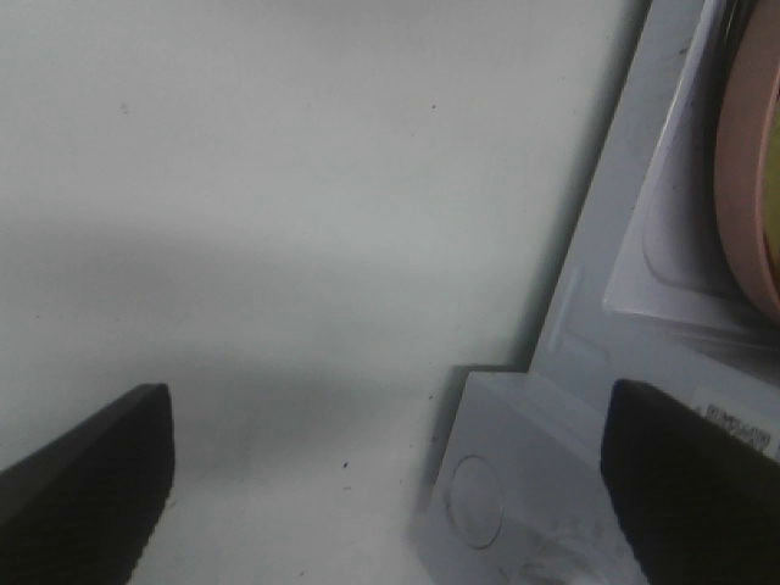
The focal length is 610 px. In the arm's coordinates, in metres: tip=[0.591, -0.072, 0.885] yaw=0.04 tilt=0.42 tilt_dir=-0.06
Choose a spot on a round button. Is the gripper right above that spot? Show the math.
Round button: pixel (472, 501)
Going straight down, the gripper lands at: (241, 225)
Offset right in the picture ≈ 0.077 m
Offset up in the picture ≈ -0.118 m
Picture right, in the arm's axes = (cos(yaw), sin(yaw)) = (cos(0.04), sin(0.04)) = (0.999, 0.040)
Picture up, in the arm's axes = (-sin(yaw), cos(yaw)) = (-0.040, 0.999)
Move = offset right × picture right + offset up × picture up = 0.077 × (0.999, 0.040) + (-0.118) × (-0.040, 0.999) = (0.082, -0.115) m
Goal = tip + move = (0.591, -0.072) + (0.082, -0.115) = (0.673, -0.187) m
Length of the move = √(0.082² + (-0.115)²) = 0.141 m
Lined up (within 0.02 m)? 0.141 ≥ 0.02, so no
